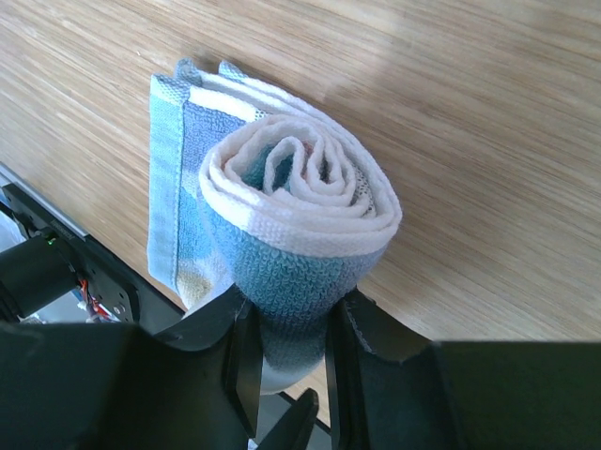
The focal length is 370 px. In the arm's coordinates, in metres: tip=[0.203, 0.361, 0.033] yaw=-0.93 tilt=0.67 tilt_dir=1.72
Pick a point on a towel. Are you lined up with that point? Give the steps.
Towel: at (272, 203)
Spot straight below the gripper: (325, 241)
Error right in the image: about 0.021 m (measured parallel to the ground, though from here the point appears left of the landing spot)
Error up in the image: about 0.054 m
Image right, in the arm's axes = (cos(yaw), sin(yaw)) = (cos(-0.93), sin(-0.93)) = (0.598, -0.802)
Image up, in the arm's axes = (-sin(yaw), cos(yaw)) = (0.802, 0.598)
Move = error right * image right + error up * image up = 0.021 * (0.598, -0.802) + 0.054 * (0.802, 0.598) = (0.056, 0.015) m
New position = tip + move = (0.203, 0.361) + (0.056, 0.015) = (0.259, 0.376) m
Length of the move = sqrt(0.056^2 + 0.015^2) = 0.058 m
Lined up (within 0.02 m)? 0.058 >= 0.02, so no
